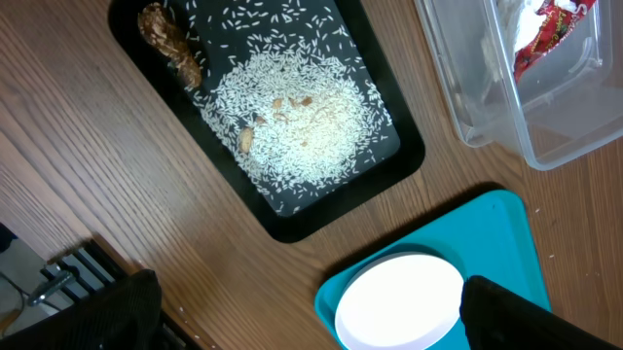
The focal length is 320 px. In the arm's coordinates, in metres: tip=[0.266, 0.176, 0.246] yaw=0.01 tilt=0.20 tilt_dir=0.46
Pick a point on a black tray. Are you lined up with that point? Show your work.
Black tray: pixel (290, 228)
Where the gripper would land: (269, 121)
Offset right in the image ≈ 0.020 m
Offset up in the image ≈ -0.126 m
Image right, in the arm's axes = (cos(yaw), sin(yaw)) = (cos(0.01), sin(0.01)) = (1.000, 0.010)
Image up, in the arm's axes = (-sin(yaw), cos(yaw)) = (-0.010, 1.000)
Move = offset right × image right + offset up × image up = 0.020 × (1.000, 0.010) + (-0.126) × (-0.010, 1.000) = (0.021, -0.126) m
Goal = tip + move = (0.266, 0.176) + (0.021, -0.126) = (0.287, 0.050) m
Length of the move = √(0.021² + (-0.126)²) = 0.128 m
Lined up (within 0.02 m)? 0.128 ≥ 0.02, so no
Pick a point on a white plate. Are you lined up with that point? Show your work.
White plate: pixel (396, 315)
Where the gripper would land: (269, 121)
Offset right in the image ≈ 0.172 m
Offset up in the image ≈ -0.287 m
Image right, in the arm's axes = (cos(yaw), sin(yaw)) = (cos(0.01), sin(0.01)) = (1.000, 0.010)
Image up, in the arm's axes = (-sin(yaw), cos(yaw)) = (-0.010, 1.000)
Move = offset right × image right + offset up × image up = 0.172 × (1.000, 0.010) + (-0.287) × (-0.010, 1.000) = (0.175, -0.285) m
Goal = tip + move = (0.266, 0.176) + (0.175, -0.285) = (0.441, -0.109) m
Length of the move = √(0.175² + (-0.285)²) = 0.334 m
Lined up (within 0.02 m)? 0.334 ≥ 0.02, so no
